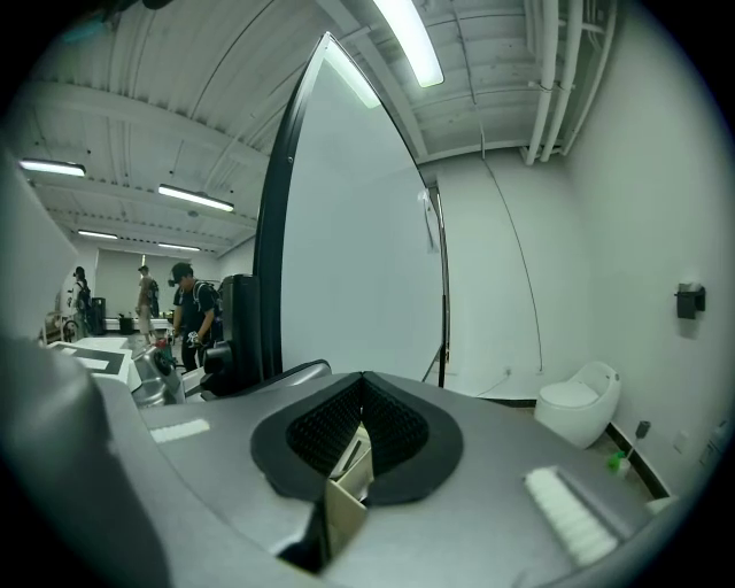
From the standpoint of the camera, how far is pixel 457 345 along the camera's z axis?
1423 mm

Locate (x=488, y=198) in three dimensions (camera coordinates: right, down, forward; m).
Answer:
(1.149, -0.840, 1.321)

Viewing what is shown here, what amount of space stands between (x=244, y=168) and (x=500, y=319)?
3.141 meters

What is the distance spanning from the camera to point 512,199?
120.0 centimetres

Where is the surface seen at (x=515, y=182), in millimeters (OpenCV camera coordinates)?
(1400, -993, 1176)

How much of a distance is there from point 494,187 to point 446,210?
530 mm

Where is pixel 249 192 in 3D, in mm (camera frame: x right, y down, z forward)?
(-1711, -1401, 2079)

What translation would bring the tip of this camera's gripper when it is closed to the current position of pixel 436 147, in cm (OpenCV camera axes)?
(71.4, -145.3, 127.6)

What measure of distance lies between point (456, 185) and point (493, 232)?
1.995 ft

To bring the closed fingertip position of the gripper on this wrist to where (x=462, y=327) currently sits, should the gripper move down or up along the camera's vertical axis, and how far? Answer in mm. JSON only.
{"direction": "down", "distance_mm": 310}

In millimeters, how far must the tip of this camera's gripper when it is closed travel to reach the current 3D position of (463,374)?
1706

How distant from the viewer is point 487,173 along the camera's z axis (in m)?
1.314

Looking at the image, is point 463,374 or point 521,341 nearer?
point 521,341

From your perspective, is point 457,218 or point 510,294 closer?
point 510,294

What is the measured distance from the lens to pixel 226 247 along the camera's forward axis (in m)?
3.848

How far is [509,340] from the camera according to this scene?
1.186 metres

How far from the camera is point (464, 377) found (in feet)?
4.424

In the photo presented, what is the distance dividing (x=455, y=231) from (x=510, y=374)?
1392 mm

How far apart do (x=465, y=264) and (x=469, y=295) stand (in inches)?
11.11

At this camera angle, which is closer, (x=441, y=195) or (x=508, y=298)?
(x=508, y=298)

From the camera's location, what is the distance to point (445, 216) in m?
1.555

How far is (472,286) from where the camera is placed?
1397 mm

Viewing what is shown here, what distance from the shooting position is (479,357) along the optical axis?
1.304 metres

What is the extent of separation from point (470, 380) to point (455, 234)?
1.358m
